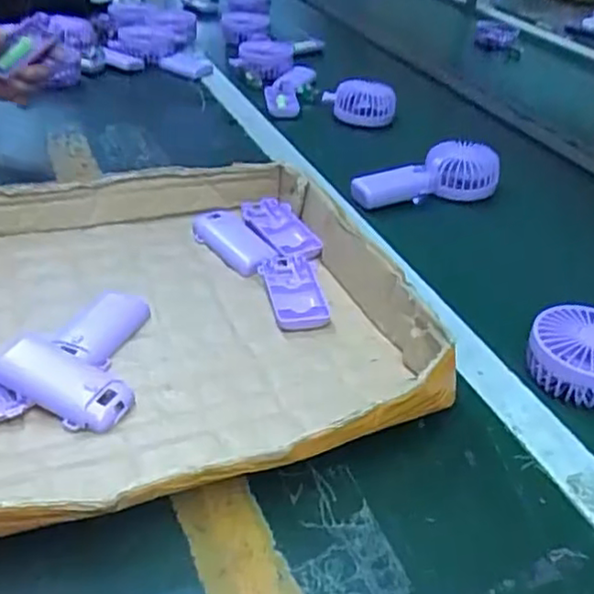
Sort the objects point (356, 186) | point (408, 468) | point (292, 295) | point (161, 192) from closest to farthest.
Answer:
point (408, 468) < point (292, 295) < point (161, 192) < point (356, 186)

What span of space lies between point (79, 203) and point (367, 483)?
403mm

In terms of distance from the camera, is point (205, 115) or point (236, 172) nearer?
point (236, 172)

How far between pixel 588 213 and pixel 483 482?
1.554 feet

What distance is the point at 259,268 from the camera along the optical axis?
61.9 cm

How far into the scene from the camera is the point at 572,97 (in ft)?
4.239

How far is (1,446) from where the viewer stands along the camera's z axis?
436mm

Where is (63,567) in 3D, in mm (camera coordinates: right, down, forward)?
(-132, 153, 377)

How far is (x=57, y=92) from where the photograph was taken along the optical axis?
3.408ft

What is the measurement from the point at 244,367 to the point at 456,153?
451 millimetres

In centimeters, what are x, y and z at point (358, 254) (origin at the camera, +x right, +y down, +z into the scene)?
(5.6, -3.8, 59.9)

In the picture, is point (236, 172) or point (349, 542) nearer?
point (349, 542)

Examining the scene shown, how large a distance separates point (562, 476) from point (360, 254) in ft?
0.814

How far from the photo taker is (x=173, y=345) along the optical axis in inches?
20.77

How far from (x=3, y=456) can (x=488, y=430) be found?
0.328m

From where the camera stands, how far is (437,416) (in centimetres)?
47.6

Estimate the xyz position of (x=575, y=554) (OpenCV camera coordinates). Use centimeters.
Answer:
(17.1, 15.8, 40.2)

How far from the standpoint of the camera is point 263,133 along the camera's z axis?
0.962 meters

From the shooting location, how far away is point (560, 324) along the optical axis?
0.537 m

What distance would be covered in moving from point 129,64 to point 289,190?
573 mm

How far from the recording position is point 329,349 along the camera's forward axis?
1.774ft

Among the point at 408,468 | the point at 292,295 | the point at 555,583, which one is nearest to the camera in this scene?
the point at 555,583

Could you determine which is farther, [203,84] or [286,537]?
[203,84]
